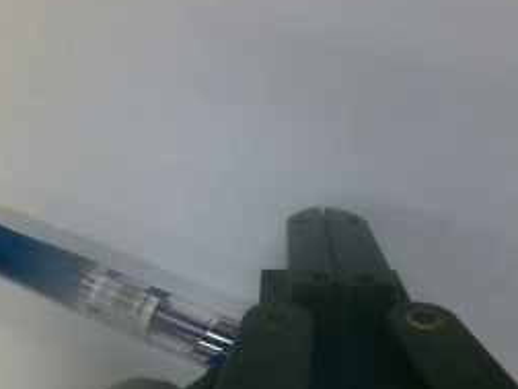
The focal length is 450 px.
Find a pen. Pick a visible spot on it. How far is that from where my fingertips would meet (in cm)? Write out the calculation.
Where the fingertips would meet: at (318, 245), depth ~ 11.2 cm
Pen: at (130, 305), depth ~ 10.4 cm
Forward = object depth - fingertip depth = 10.4 - 11.2 = -0.8 cm
Right of the fingertips ~ -4.4 cm
Down from the fingertips ~ 1.3 cm
Straight-line distance = sqrt(forward**2 + right**2 + down**2) = sqrt((-0.8)**2 + (-4.4)**2 + 1.3**2) = 4.7 cm
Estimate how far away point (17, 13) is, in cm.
14.4
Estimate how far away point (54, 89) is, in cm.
13.4
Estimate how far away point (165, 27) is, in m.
0.136
